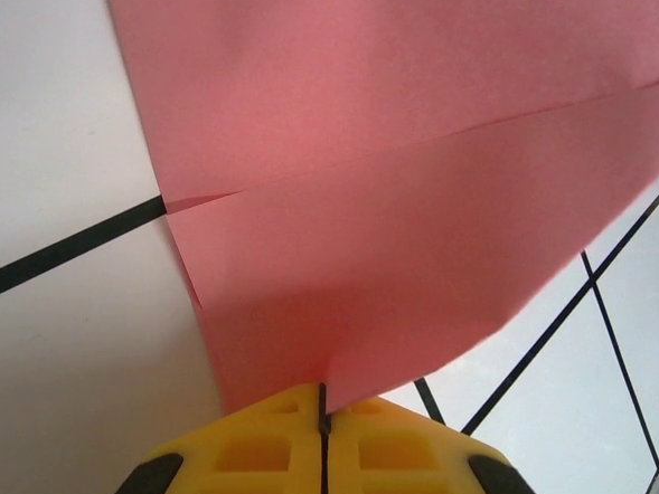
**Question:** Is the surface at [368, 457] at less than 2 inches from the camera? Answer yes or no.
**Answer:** no

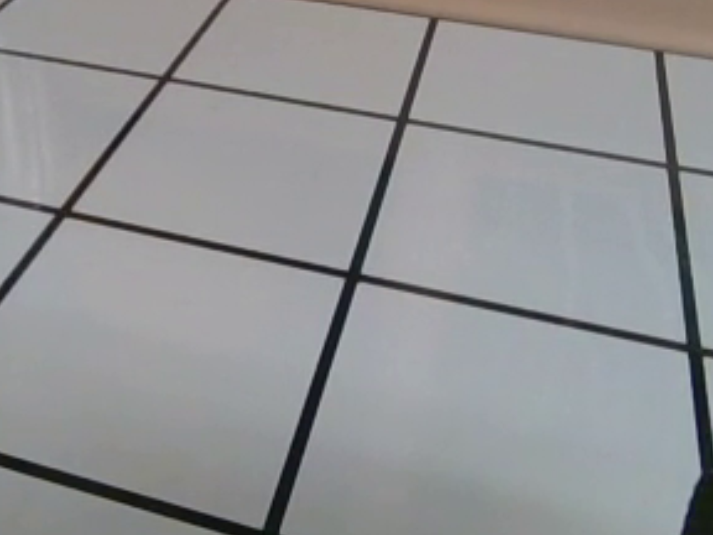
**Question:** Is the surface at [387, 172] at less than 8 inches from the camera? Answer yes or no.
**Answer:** no

